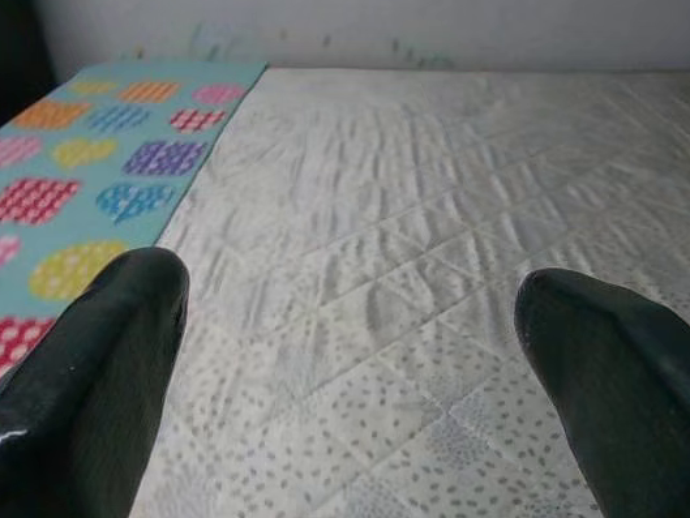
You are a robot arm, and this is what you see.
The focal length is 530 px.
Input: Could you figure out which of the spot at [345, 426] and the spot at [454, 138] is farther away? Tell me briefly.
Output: The spot at [454, 138] is further away.
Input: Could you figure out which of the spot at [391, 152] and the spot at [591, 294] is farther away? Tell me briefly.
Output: The spot at [391, 152] is further away.
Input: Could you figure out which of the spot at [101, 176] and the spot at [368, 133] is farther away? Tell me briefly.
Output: The spot at [368, 133] is further away.
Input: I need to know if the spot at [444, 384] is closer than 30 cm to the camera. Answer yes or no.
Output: no
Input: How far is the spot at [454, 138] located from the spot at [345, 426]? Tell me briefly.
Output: About 71.9 cm.
